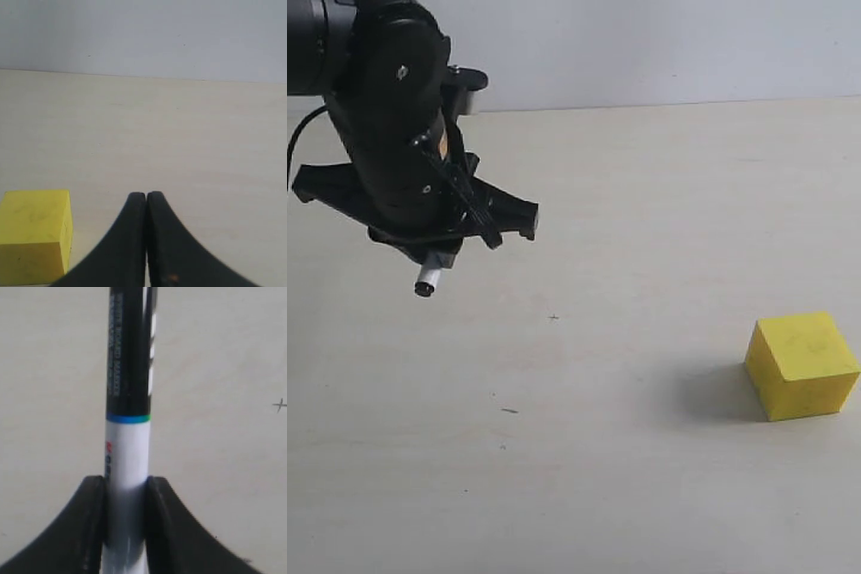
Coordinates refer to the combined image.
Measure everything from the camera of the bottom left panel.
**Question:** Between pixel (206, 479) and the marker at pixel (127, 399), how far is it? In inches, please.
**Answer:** 5.5 in.

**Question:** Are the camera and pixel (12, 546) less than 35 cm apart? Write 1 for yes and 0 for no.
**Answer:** 1

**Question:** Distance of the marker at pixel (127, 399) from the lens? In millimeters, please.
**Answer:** 100 mm.

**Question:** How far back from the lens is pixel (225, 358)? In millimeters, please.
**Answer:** 219 mm.

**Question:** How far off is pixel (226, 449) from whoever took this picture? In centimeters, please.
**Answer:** 22.4 cm.

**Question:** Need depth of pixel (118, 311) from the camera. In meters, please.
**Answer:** 0.095 m.

